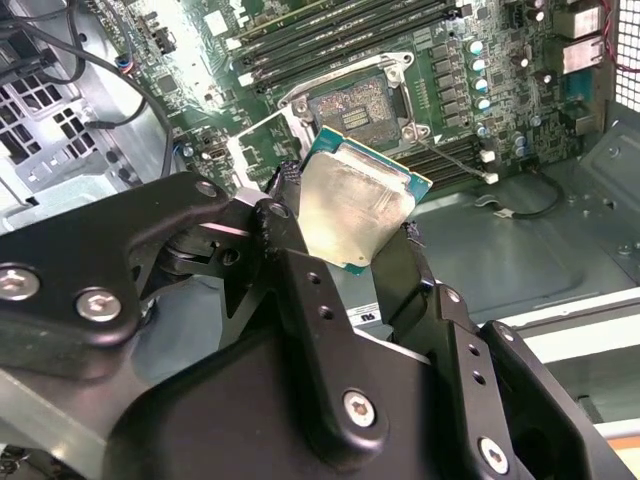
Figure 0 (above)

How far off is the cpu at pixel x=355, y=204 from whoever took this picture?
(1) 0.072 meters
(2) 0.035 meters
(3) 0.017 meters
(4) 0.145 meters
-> 4
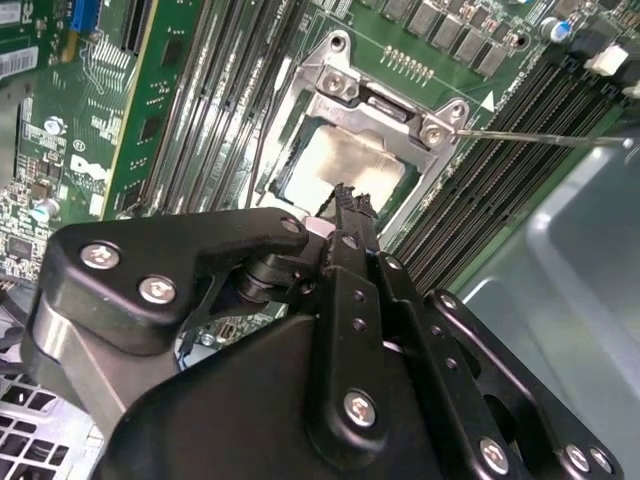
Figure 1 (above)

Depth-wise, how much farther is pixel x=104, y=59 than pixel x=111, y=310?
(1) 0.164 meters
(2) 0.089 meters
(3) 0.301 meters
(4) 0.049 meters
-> 2
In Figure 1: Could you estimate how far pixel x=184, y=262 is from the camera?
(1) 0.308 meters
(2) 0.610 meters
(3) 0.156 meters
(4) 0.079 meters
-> 4
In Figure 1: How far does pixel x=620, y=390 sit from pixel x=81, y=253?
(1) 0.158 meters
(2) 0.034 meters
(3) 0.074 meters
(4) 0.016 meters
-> 1
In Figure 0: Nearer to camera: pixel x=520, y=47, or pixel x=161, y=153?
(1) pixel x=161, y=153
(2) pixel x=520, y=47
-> 2
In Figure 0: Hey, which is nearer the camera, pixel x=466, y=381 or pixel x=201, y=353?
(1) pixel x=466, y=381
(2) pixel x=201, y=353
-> 1
